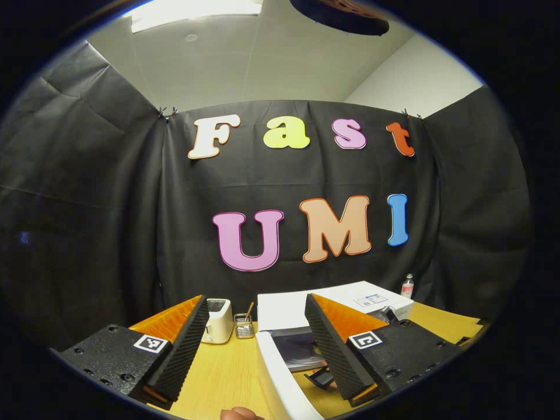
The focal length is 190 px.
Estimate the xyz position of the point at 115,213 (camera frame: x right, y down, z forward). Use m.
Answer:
(-0.571, 0.011, 0.463)

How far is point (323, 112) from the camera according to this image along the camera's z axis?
920 mm

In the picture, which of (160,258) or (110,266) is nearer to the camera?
(110,266)

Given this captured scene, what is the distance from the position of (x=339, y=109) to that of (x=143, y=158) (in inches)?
43.65

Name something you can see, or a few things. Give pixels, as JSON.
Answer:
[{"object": "swung-open door", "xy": [284, 379]}]

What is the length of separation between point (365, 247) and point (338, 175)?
15.93 inches

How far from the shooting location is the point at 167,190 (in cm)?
75.6

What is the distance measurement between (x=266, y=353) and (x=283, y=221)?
1.963 ft

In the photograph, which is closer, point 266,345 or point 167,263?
point 266,345

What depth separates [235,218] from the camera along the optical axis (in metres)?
0.779

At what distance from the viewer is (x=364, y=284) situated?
1.880ft

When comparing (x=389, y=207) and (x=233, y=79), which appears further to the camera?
(x=233, y=79)

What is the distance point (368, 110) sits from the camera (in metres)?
0.958

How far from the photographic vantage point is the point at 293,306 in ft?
1.504

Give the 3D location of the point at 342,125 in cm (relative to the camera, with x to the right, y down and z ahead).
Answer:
(36.9, -53.3, 91.2)

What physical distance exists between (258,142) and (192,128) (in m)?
0.380

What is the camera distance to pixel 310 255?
0.768 m

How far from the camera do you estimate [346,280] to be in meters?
0.781
